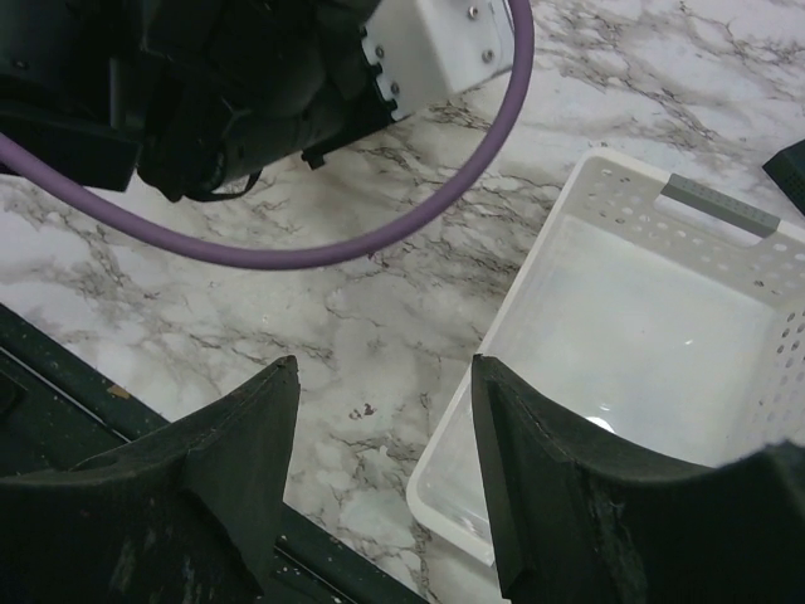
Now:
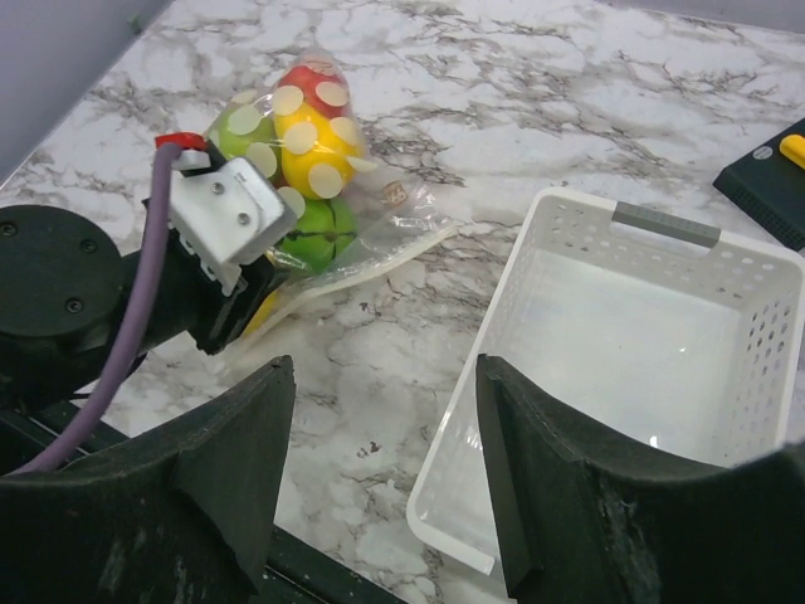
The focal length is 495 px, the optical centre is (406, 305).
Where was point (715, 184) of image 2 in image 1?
[765, 167]
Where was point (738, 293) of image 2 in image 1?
[777, 290]
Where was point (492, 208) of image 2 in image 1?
[521, 162]
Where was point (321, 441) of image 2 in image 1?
[311, 397]
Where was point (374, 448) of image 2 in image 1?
[368, 411]
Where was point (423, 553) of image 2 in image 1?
[411, 526]
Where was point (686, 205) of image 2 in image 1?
[731, 186]
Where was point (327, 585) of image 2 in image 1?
[306, 550]
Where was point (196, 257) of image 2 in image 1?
moved
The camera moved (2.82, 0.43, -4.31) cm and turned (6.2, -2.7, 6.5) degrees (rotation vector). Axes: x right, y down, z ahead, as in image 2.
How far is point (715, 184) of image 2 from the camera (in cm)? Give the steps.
Same point in image 1: (765, 167)
Lens distortion: small
Corrected for the turn = (765, 167) rotated by (-6.2, 2.7, -6.5) degrees = (775, 179)
Parallax in x = 775 - 715 = 60 px
Pixels from centre = 775 - 406 = 369 px
Depth = (focal length * move right - pixels from centre * move ahead) / parallax = (495 * 2.82 - 369 * (-4.31)) / 60 = (1395.9 - (-1590.39)) / 60 = 2986.29 / 60 = 49.8 cm
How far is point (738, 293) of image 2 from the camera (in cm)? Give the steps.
Same point in image 1: (777, 290)
Lens distortion: small
Corrected for the turn = (777, 290) rotated by (-6.2, 2.7, -6.5) degrees = (813, 299)
Parallax in x = 813 - 738 = 75 px
Pixels from centre = 813 - 406 = 407 px
Depth = (focal length * move right - pixels from centre * move ahead) / parallax = (495 * 2.82 - 407 * (-4.31)) / 75 = (1395.9 - (-1754.17)) / 75 = 3150.07 / 75 = 42.0 cm
